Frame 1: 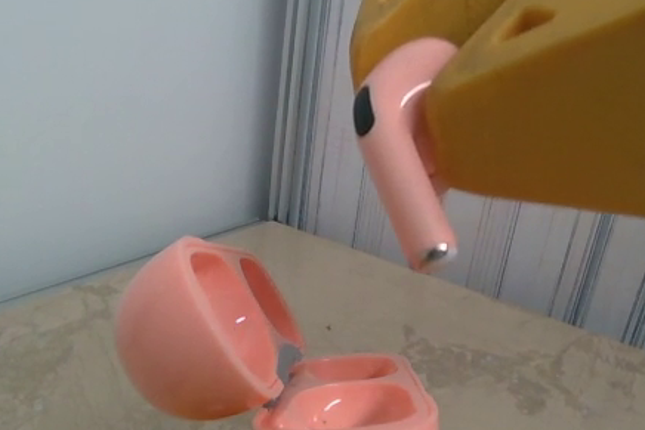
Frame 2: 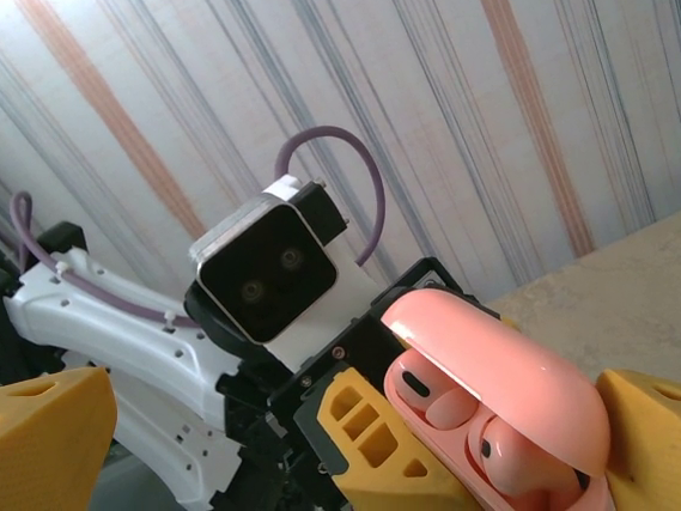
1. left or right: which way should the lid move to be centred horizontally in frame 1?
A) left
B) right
B)
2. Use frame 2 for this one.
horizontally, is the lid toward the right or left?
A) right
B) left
A)
